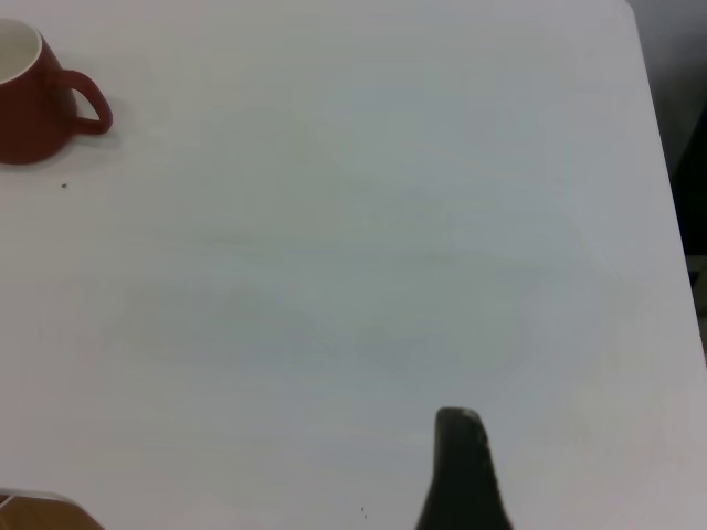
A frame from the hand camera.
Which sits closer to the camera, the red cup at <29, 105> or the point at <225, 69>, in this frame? I'd say the red cup at <29, 105>.
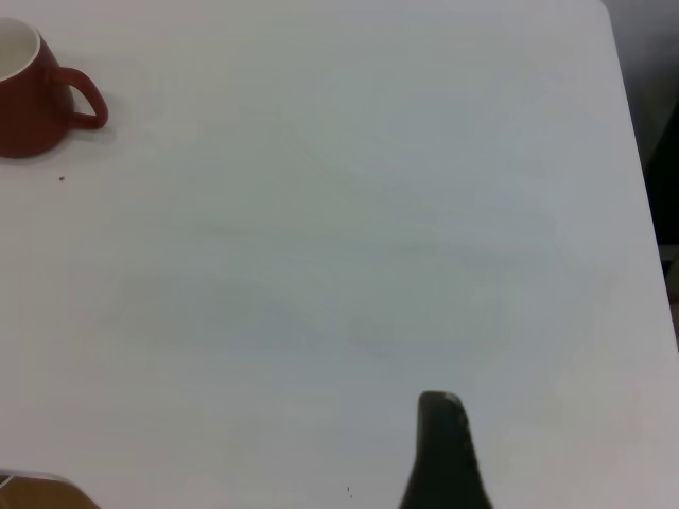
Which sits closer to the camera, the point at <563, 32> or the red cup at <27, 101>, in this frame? I'd say the red cup at <27, 101>.
